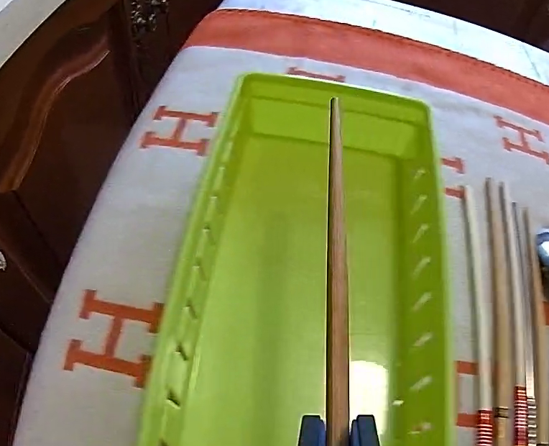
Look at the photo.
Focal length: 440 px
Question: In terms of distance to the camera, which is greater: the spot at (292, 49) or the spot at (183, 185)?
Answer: The spot at (292, 49)

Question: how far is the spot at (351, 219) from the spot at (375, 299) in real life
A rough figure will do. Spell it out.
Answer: Fifty-three millimetres

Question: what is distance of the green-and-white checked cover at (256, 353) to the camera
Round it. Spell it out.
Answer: Can't see any green-and-white checked cover

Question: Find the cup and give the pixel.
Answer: Not in frame

